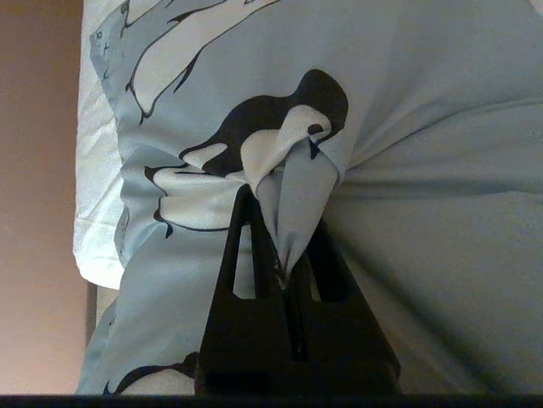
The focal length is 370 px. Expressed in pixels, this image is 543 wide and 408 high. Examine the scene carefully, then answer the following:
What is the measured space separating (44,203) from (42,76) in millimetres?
522

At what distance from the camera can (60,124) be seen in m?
1.517

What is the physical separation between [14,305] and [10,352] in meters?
0.182

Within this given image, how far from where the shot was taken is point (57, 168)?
151.8 cm

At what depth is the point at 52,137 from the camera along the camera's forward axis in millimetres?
1492

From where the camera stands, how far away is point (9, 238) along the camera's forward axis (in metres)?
1.367

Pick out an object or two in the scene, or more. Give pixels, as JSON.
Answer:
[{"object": "pillow", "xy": [451, 170]}]

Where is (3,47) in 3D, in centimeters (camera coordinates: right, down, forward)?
(-101.9, -59.4, 131.6)

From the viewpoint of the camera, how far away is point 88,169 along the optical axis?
791mm

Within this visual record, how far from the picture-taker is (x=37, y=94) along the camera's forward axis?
4.702 feet

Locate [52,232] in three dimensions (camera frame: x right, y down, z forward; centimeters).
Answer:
(-94.7, 12.4, 151.2)

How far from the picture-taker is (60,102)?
1.513m

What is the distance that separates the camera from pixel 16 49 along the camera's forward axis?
1354mm
